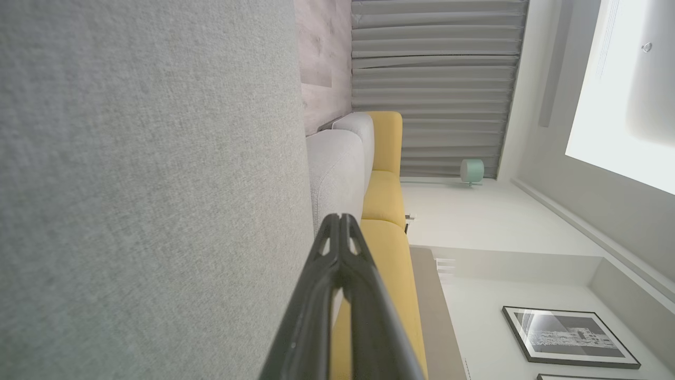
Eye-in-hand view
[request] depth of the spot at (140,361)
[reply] 143 millimetres or so.
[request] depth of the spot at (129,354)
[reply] 137 millimetres or so.
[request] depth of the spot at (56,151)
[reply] 100 millimetres or so.
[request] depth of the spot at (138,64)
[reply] 126 millimetres or so.
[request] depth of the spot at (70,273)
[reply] 109 millimetres or so.
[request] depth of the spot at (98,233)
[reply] 119 millimetres or so.
